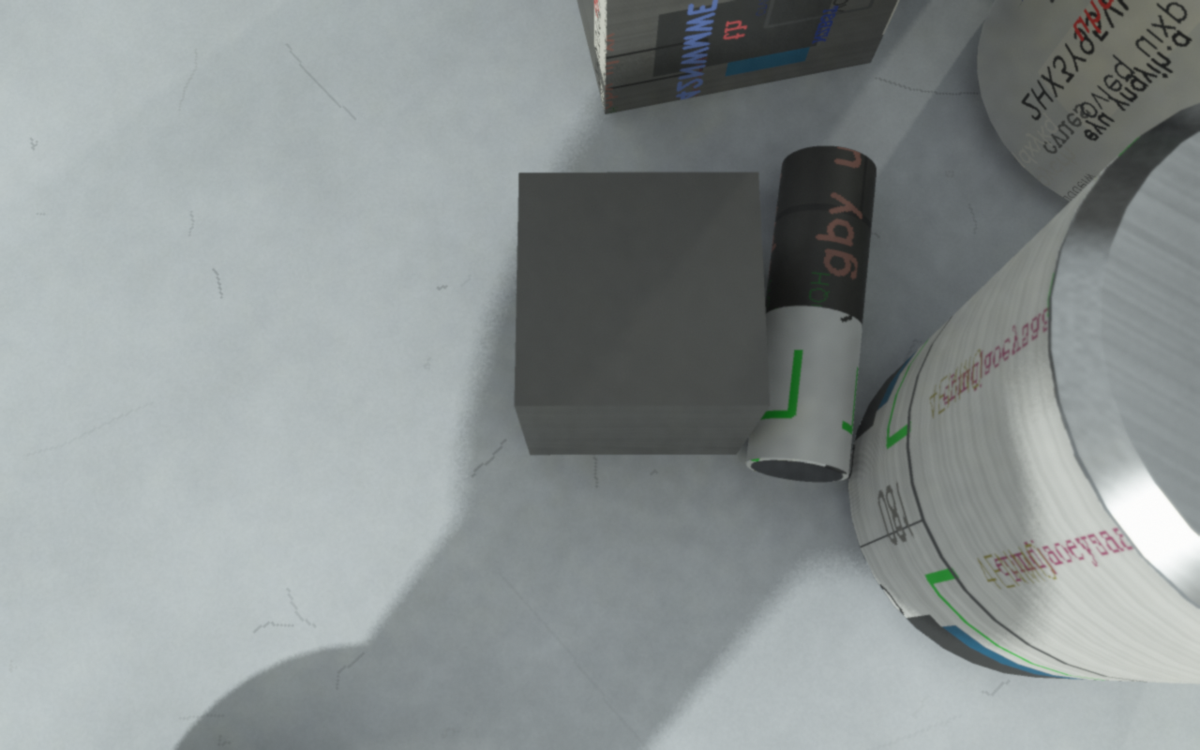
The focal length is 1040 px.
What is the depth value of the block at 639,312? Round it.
The camera is 19 cm from the block at 639,312.
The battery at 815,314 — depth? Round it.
About 21 cm from the camera.
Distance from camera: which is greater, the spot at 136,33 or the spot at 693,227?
The farther one is the spot at 136,33.
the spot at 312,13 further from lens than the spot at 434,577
Yes
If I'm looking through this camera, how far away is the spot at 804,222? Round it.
The spot at 804,222 sits about 22 cm away.
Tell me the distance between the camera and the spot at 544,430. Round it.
Roughly 20 cm.
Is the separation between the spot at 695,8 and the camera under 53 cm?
Yes
